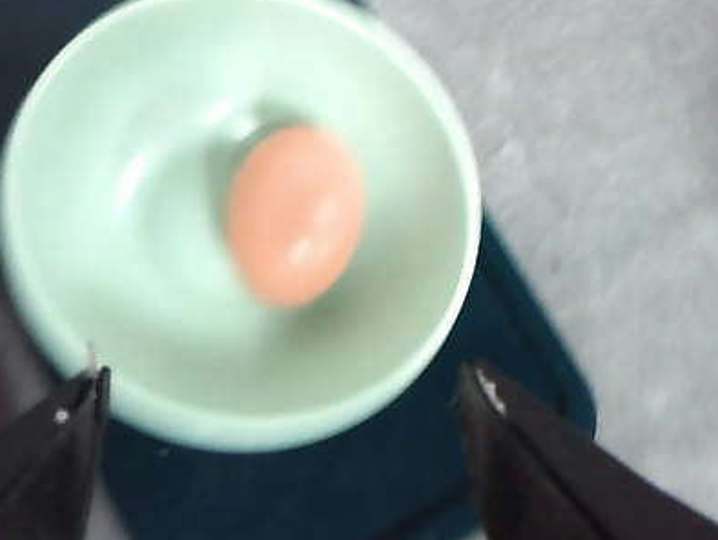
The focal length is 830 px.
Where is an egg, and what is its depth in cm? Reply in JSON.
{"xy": [296, 208], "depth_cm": 28.5}
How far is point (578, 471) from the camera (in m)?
0.09
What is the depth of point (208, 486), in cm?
27.0
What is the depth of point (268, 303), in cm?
28.1
